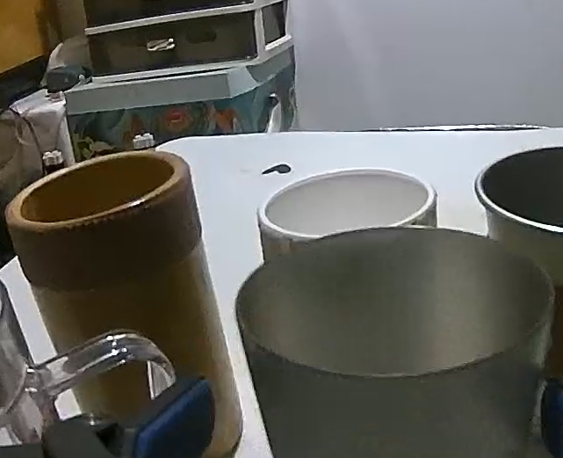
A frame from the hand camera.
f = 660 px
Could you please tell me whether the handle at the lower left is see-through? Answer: Yes, it is.
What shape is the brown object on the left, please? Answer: Cylindrical
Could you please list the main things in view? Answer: Several cups, a white table, plastic drawers
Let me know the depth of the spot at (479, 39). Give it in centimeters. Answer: 112.1
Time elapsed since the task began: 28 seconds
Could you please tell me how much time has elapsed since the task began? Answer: 28 seconds
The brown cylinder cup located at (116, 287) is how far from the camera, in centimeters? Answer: 21.7
